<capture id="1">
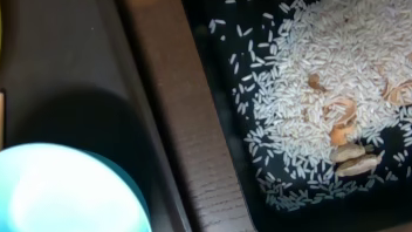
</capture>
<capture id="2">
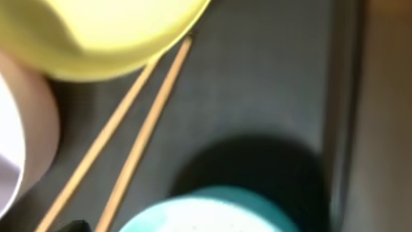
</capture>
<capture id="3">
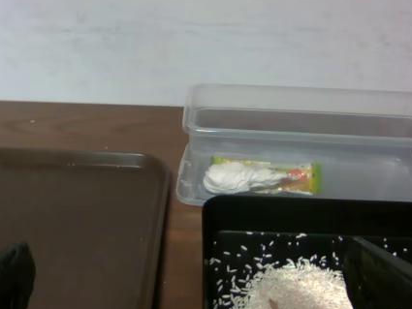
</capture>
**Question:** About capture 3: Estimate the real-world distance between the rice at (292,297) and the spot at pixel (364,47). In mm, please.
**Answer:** 473 millimetres.

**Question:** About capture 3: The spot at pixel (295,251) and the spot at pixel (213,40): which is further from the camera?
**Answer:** The spot at pixel (213,40).

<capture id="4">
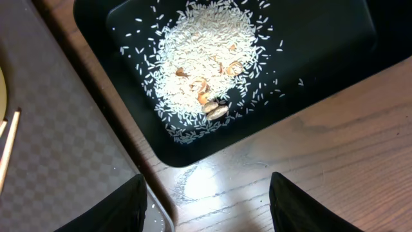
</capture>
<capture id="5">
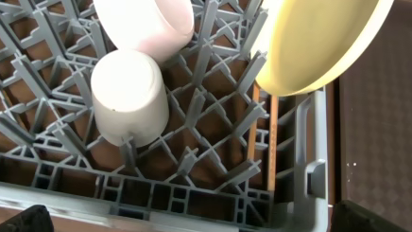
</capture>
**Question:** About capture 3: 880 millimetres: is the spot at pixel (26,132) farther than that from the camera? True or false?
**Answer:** False.

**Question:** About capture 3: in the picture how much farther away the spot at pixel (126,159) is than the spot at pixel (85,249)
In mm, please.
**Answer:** 126 millimetres.

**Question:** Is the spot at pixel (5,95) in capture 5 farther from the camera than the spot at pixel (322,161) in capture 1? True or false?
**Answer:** True.

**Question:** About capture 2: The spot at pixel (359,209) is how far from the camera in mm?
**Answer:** 238 millimetres.

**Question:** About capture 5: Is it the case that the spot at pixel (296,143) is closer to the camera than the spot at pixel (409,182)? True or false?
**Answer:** True.

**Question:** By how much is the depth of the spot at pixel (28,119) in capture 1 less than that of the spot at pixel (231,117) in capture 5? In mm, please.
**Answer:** 110 millimetres.

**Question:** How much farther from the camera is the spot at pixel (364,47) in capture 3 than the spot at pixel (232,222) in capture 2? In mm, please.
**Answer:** 313 millimetres.

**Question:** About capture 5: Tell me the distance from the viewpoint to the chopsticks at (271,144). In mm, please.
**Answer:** 341 millimetres.

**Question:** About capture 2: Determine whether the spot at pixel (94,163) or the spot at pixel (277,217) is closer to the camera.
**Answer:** The spot at pixel (277,217).

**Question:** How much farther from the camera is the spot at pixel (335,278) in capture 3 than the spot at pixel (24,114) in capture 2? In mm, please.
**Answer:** 45 millimetres.

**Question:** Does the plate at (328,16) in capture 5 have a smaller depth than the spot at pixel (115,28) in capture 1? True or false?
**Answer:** False.

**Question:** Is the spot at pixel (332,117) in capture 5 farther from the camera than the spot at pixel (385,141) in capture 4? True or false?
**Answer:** True.

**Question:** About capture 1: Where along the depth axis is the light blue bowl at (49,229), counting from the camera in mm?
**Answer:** 253 millimetres.

